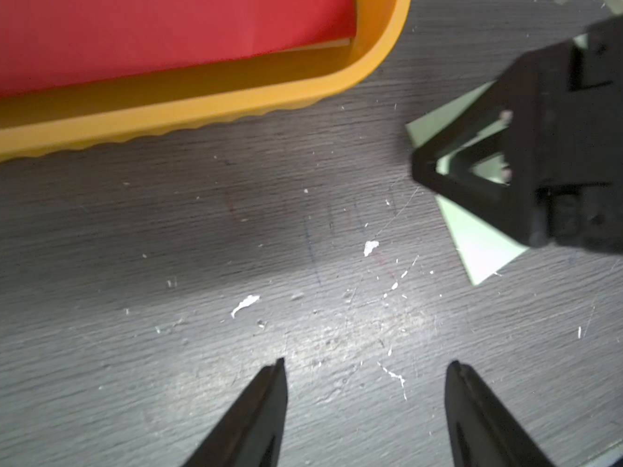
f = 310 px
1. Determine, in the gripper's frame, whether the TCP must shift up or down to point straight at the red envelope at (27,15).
up
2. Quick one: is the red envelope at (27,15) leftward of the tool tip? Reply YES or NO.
YES
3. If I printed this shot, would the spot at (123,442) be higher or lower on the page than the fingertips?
lower
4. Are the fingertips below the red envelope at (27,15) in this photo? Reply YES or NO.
YES
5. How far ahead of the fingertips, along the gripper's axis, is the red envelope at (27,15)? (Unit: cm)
9.7 centimeters
